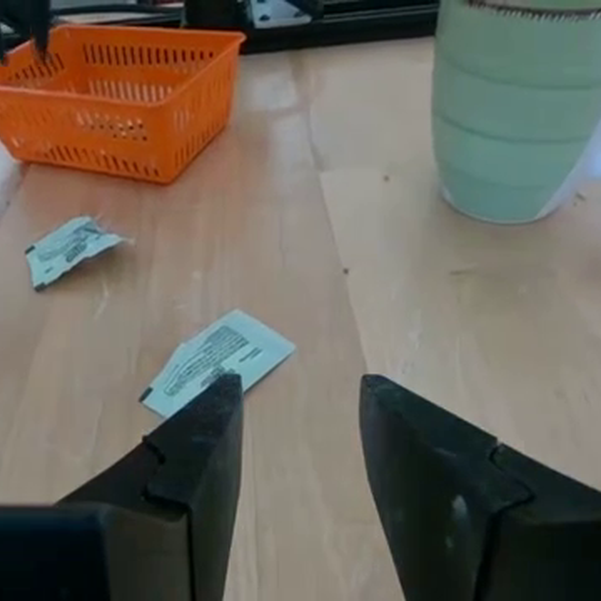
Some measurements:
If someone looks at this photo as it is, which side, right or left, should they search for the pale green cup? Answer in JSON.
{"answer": "right"}
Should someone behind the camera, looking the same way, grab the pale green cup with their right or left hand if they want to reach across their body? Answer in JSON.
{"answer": "left"}
